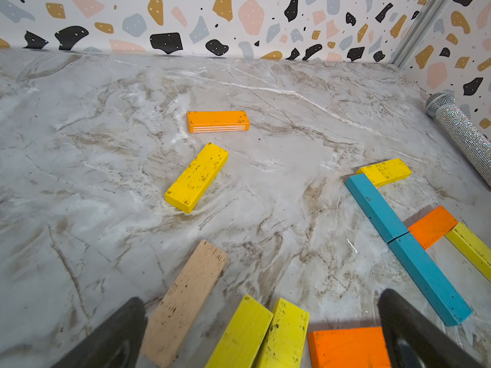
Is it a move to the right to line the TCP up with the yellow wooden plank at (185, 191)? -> Nope
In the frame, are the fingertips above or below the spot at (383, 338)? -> The fingertips appear above the spot at (383, 338) in the frame.
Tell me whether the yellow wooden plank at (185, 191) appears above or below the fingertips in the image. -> In the image, the yellow wooden plank at (185, 191) is above the fingertips.
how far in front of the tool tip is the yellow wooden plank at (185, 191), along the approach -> Estimated 5.6 inches.
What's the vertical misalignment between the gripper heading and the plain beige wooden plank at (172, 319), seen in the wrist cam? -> Around 3.1 inches down, I think.
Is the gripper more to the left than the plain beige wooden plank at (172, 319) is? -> Nope
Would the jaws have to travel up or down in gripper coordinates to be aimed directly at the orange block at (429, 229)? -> Move the gripper down.
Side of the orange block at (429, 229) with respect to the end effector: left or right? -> Right, that's it.
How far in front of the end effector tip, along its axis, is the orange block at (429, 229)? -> 6.5 inches forward.
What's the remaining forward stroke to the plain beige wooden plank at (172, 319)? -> That'd be 1.8 inches.
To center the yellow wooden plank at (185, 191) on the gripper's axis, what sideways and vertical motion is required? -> Move 2.8 inches left and 1.2 inches down.
